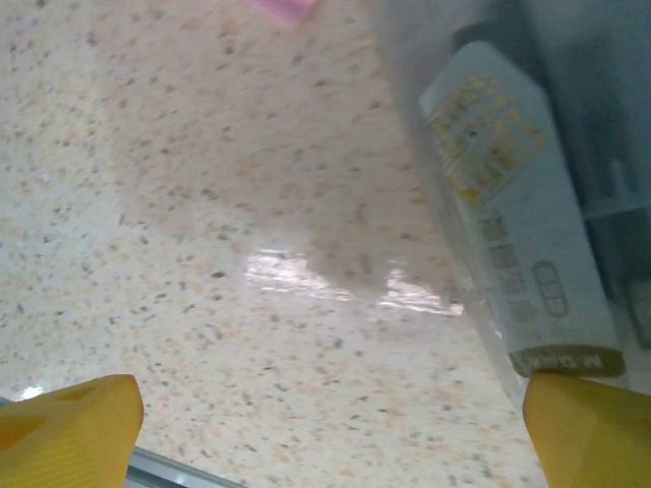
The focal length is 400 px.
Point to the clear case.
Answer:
(529,235)

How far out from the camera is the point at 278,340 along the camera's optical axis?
139 millimetres

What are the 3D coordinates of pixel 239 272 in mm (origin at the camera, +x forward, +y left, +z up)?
(137, 30, -9)

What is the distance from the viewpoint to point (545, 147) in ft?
0.261

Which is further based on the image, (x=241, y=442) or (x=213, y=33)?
(x=241, y=442)

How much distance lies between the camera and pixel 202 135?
0.126 metres

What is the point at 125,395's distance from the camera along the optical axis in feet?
0.289

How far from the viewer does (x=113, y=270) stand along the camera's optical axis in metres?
0.160

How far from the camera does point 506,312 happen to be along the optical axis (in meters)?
0.094

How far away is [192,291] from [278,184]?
5.6 cm

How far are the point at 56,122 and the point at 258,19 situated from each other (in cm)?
9.3

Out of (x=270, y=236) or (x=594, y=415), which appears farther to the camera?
(x=270, y=236)

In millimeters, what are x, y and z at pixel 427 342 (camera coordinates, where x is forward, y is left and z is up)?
(118, -30, -28)

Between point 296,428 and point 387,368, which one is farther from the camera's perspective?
point 296,428

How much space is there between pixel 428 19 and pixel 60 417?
0.374 ft

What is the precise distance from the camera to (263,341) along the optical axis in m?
0.141

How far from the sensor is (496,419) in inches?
4.58

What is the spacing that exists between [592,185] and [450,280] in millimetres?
41
